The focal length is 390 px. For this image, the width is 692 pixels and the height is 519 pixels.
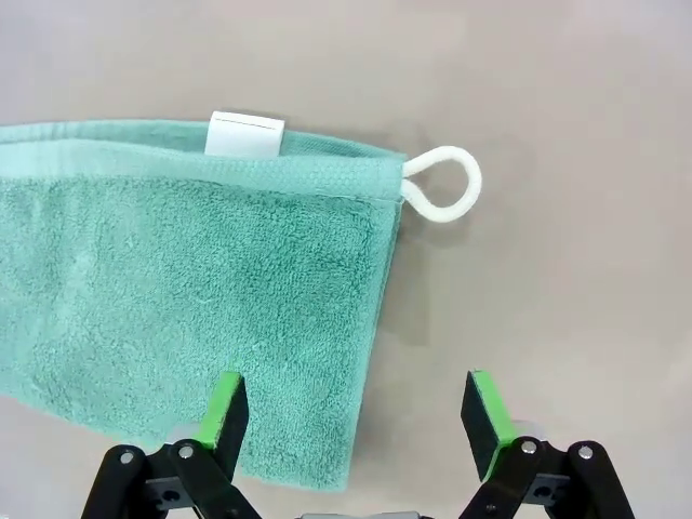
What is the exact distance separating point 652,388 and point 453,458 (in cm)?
13.2

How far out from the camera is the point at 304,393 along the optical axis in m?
0.179

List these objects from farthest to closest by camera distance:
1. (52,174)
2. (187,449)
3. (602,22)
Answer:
1. (52,174)
2. (602,22)
3. (187,449)

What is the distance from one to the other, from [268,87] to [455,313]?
0.416 ft

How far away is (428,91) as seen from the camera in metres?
0.147

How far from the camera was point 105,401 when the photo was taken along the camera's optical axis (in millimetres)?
191

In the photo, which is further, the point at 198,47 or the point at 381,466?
the point at 381,466

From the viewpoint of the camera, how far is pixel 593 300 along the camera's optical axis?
0.166 metres

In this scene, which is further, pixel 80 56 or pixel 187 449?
pixel 80 56

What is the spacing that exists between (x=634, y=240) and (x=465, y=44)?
12.3 centimetres

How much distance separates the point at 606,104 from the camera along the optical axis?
5.61 inches

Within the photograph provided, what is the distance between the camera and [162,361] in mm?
179

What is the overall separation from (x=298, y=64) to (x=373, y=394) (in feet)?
0.500

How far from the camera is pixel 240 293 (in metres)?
0.167

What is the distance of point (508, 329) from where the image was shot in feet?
0.561

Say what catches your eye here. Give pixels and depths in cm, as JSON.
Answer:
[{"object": "white label", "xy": [244, 134], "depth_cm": 15.4}, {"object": "towel", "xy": [194, 291], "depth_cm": 16.8}]

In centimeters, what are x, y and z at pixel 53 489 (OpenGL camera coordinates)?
(-25.8, -19.6, -23.1)

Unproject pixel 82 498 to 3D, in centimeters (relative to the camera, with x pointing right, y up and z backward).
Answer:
(-21.9, -19.3, -22.8)
